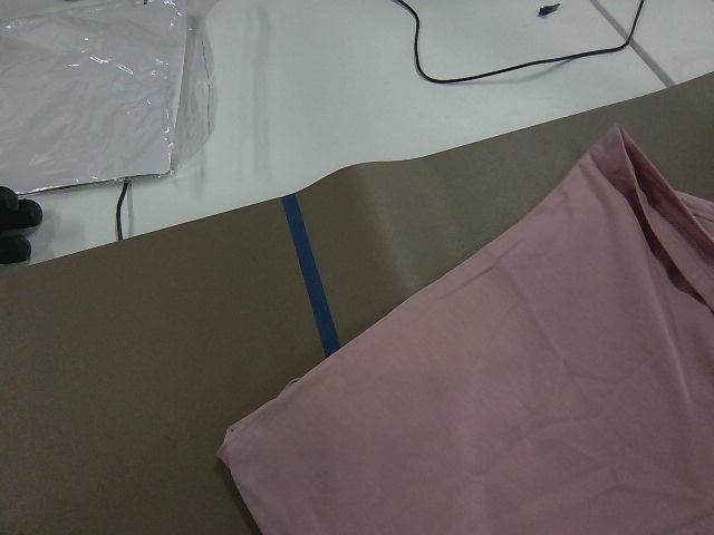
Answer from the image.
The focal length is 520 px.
<question>From the surface at [279, 405], how far is the surface at [580, 473]?</question>
<answer>They're about 15.8 cm apart.</answer>
<question>From the surface at [58, 416], how far is the surface at [476, 482]?</question>
<answer>Just about 23.2 cm.</answer>
<question>Give the depth of the surface at [279, 405] relative to the camera.</question>
<answer>That's 28.3 cm.</answer>
<question>Please determine how far apart the surface at [668, 466] and the surface at [132, 434] are.</question>
<answer>~27.8 cm</answer>
